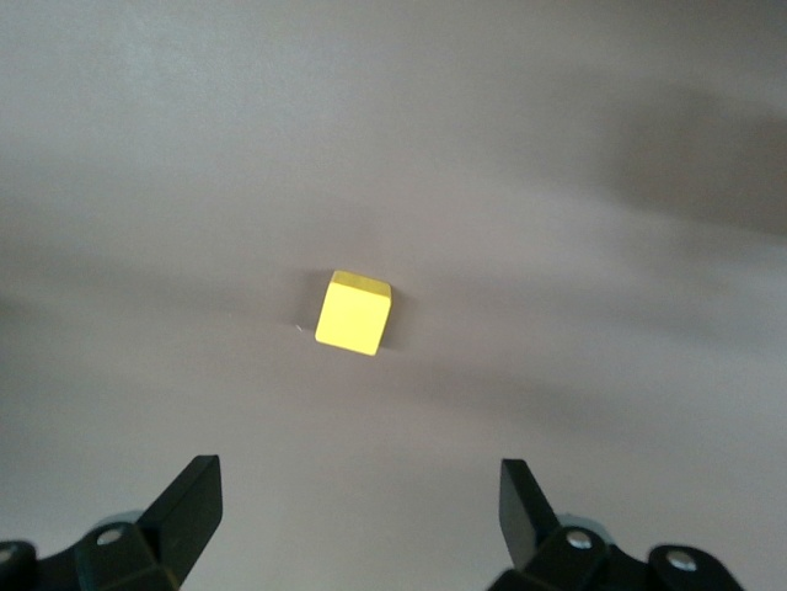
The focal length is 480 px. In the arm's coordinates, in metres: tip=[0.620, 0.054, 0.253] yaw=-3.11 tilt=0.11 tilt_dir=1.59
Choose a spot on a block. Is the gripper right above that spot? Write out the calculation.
Block: at (354, 313)
Spot straight below the gripper: (380, 311)
Offset right in the picture ≈ -0.020 m
Offset up in the picture ≈ -0.001 m
Picture right, in the arm's axes = (cos(yaw), sin(yaw)) = (cos(-3.11), sin(-3.11)) = (-1.000, -0.032)
Picture up, in the arm's axes = (-sin(yaw), cos(yaw)) = (0.032, -1.000)
Move = offset right × picture right + offset up × picture up = -0.020 × (-1.000, -0.032) + (-0.001) × (0.032, -1.000) = (0.020, 0.002) m
Goal = tip + move = (0.620, 0.054) + (0.020, 0.002) = (0.640, 0.056) m
Distance to move = √(0.020² + 0.002²) = 0.02010 m
Lined up (within 0.02 m)? 0.02010 ≥ 0.02, so no
